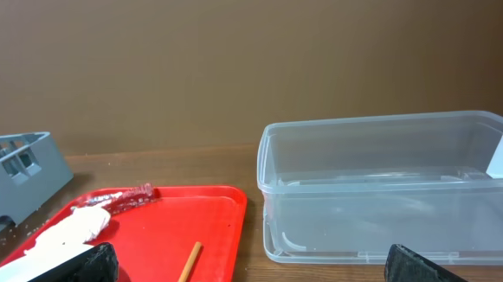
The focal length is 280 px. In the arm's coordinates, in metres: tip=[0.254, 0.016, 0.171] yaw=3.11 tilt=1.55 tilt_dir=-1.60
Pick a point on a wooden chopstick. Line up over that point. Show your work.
Wooden chopstick: pixel (183, 278)
Where the gripper would land: below the image
Gap right in the image ≈ -0.094 m
Gap up in the image ≈ 0.147 m
Image right, in the arm's axes = (cos(yaw), sin(yaw)) = (cos(3.11), sin(3.11)) = (-1.000, 0.032)
Image up, in the arm's axes = (-sin(yaw), cos(yaw)) = (-0.032, -1.000)
Move = gap right × image right + gap up × image up = -0.094 × (-1.000, 0.032) + 0.147 × (-0.032, -1.000) = (0.089, -0.150) m
Target = tip + move = (0.254, 0.016) + (0.089, -0.150) = (0.343, -0.134) m
Distance to move = √(0.089² + (-0.150)²) = 0.174 m
Lined up already (within 0.02 m)? 0.174 ≥ 0.02, so no
